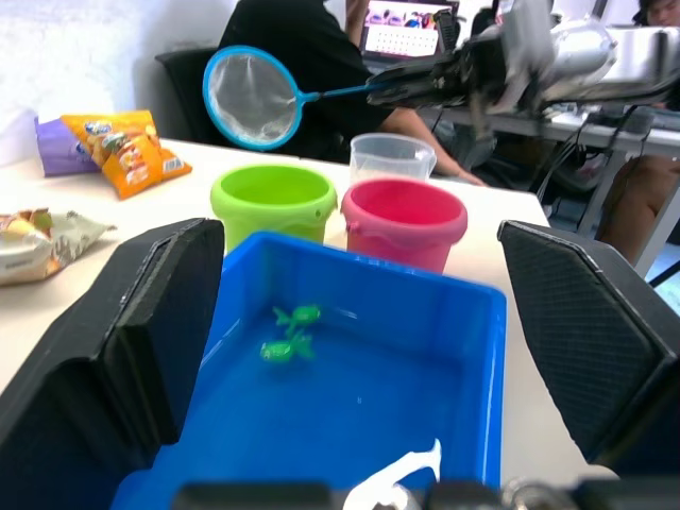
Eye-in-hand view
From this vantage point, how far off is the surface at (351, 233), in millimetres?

The surface at (351, 233) appears at a camera distance of 361 millimetres.

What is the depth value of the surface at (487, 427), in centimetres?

The surface at (487, 427) is at a depth of 20.6 centimetres.

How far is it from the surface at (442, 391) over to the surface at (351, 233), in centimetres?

distance from the surface at (442, 391) to the surface at (351, 233) is roughly 14.7 centimetres

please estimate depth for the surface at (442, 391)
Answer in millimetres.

The distance between the lens and the surface at (442, 391) is 300 millimetres.

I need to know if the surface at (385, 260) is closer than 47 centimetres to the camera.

yes

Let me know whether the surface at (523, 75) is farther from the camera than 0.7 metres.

no

